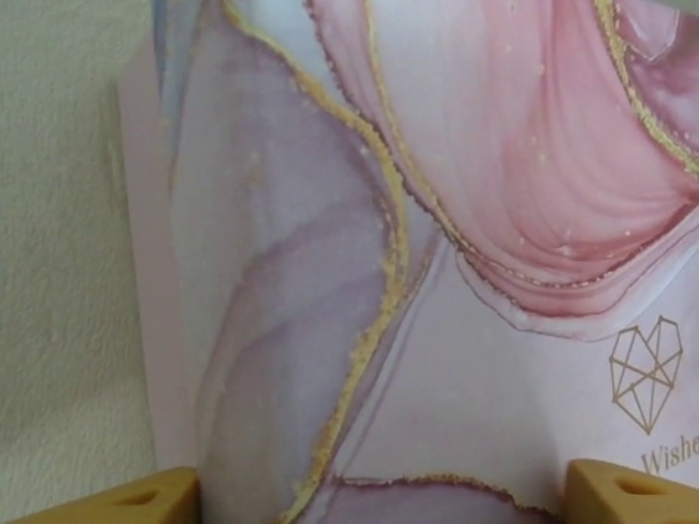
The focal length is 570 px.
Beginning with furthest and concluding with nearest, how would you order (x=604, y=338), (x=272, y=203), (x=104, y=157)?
(x=104, y=157)
(x=604, y=338)
(x=272, y=203)

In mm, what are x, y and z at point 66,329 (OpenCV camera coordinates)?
(-55, 13, 113)

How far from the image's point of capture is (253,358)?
6.7 cm

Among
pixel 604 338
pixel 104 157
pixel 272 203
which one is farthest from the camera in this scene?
pixel 104 157

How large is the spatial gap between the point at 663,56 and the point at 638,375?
0.191 ft

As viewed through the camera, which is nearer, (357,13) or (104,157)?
(357,13)

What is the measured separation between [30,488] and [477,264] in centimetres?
9.4

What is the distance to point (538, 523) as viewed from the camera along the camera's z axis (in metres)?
0.085

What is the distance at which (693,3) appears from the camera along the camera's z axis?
24.5 cm

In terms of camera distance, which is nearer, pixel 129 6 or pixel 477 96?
pixel 477 96

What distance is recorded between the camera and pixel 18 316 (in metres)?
0.109

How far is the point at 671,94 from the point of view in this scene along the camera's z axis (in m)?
0.104

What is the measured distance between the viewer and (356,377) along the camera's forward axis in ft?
0.228

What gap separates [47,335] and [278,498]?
6.8 cm

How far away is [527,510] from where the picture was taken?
83 millimetres

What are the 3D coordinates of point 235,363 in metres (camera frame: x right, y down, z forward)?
(-0.014, 0.012, 0.070)

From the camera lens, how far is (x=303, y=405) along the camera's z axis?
0.218ft

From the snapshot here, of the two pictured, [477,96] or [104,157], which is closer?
[477,96]

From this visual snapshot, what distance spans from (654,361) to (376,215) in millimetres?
66

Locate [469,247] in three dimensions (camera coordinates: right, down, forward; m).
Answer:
(0.017, -0.002, 0.079)

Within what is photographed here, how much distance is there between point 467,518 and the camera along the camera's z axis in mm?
77

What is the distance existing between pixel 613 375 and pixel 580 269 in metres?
0.021
